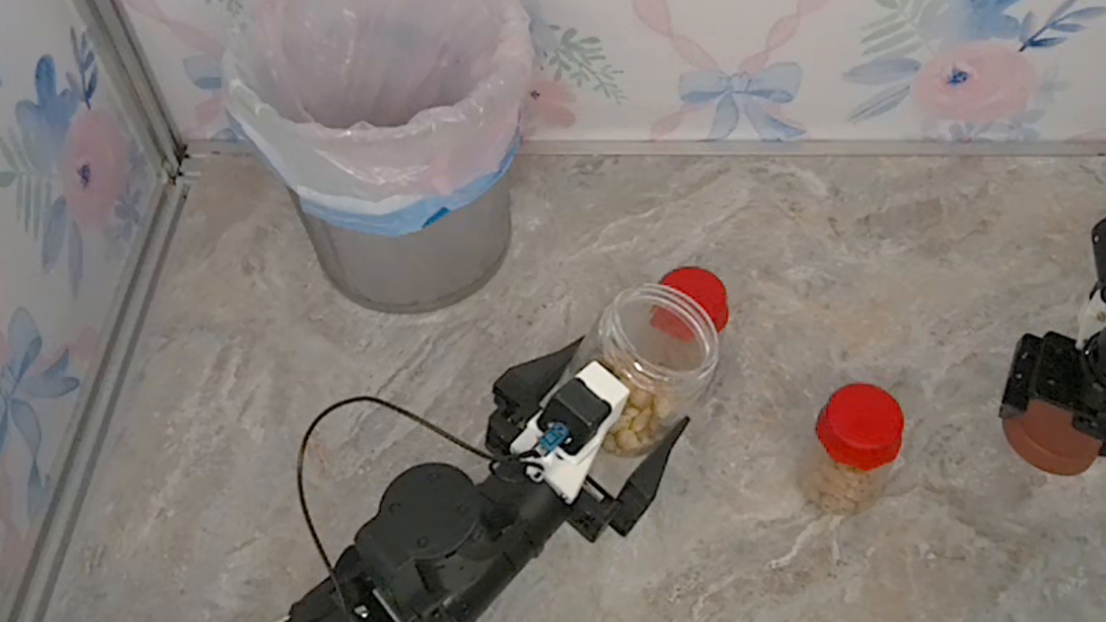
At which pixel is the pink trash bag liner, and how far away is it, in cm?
(385, 88), 106.9 cm
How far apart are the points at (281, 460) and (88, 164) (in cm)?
40.3
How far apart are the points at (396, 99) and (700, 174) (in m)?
0.37
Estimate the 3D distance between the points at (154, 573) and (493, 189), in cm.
45.1
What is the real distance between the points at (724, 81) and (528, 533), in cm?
70.4
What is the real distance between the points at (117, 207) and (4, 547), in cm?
39.3
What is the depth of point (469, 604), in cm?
62.0
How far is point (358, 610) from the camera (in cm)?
60.9
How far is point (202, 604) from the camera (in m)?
0.89
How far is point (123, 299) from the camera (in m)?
1.16
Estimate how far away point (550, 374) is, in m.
0.70
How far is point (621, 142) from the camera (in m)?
1.26
